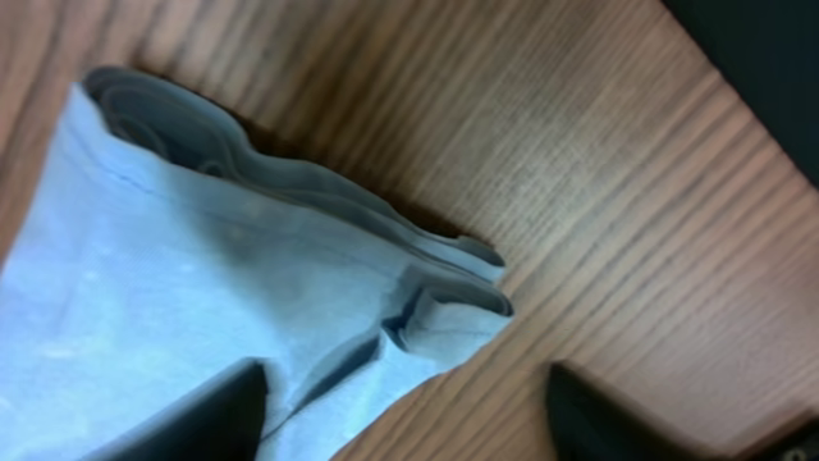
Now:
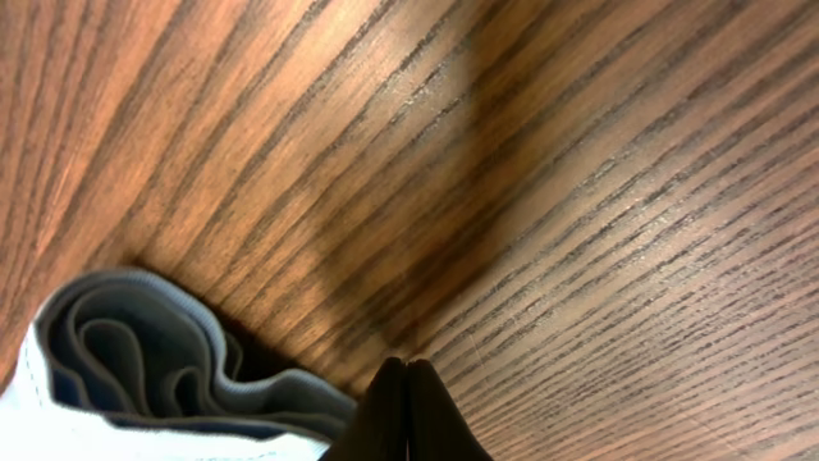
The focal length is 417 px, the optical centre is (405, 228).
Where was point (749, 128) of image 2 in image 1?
[389, 114]
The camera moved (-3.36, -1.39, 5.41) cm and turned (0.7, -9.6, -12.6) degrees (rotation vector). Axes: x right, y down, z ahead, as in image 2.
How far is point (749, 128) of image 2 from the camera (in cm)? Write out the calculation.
Match in image 1: (389, 114)
Lens distortion: small
Without the rotation = (389, 114) rotated by (-0.7, 9.6, 12.6) degrees = (484, 125)
Shift in x = 484 - 749 = -265 px
Pixels from centre = 484 - 405 = 79 px
Depth = (focal length * move right - pixels from centre * move ahead) / shift = (417 * (-3.36) - 79 * 5.41) / (-265) = (-1401.12 - 427.39) / (-265) = -1828.51 / (-265) = 6.9 cm
